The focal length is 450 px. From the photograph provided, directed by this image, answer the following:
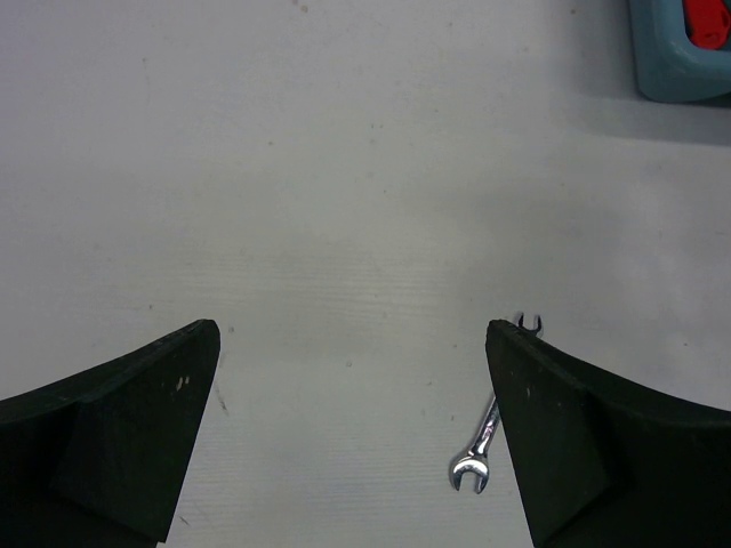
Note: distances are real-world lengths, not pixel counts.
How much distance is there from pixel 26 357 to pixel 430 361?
29.2 centimetres

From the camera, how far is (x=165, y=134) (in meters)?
0.353

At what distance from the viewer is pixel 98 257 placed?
1.082 ft

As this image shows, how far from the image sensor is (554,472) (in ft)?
0.316

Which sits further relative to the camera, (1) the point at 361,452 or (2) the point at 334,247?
(2) the point at 334,247

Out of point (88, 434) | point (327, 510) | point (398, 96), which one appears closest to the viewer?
point (88, 434)

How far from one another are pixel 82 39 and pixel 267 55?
147mm

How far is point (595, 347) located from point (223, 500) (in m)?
0.314

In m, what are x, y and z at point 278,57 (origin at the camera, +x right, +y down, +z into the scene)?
(-0.077, -0.190, 0.378)

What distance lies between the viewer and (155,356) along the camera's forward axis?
108 mm

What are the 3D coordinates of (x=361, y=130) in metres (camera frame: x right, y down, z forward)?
(-0.006, -0.126, 0.376)

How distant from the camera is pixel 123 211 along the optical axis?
1.109ft

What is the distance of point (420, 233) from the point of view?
367 millimetres

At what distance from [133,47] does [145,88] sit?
3.9 centimetres

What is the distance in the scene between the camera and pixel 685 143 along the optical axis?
0.419m

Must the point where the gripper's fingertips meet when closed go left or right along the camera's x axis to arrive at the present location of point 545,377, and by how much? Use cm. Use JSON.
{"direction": "right", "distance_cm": 4.6}

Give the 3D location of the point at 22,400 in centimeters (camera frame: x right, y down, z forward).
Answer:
(-6.2, 2.2, 7.9)

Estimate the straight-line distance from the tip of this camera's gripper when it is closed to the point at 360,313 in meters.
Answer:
0.199

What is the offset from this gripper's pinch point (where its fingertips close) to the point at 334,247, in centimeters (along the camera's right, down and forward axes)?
(-2.1, -4.3, 20.6)

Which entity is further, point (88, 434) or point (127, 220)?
point (127, 220)

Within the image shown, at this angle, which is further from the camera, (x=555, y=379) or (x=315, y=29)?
(x=315, y=29)

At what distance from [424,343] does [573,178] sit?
202 millimetres

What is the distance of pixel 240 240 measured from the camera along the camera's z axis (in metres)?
0.346

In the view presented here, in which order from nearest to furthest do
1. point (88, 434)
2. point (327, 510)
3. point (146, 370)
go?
point (88, 434) → point (146, 370) → point (327, 510)

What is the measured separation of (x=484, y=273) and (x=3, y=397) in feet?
1.195

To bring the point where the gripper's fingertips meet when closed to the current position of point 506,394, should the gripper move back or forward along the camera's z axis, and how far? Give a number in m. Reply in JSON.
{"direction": "back", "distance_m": 0.021}

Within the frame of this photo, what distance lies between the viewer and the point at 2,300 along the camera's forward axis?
1.036ft
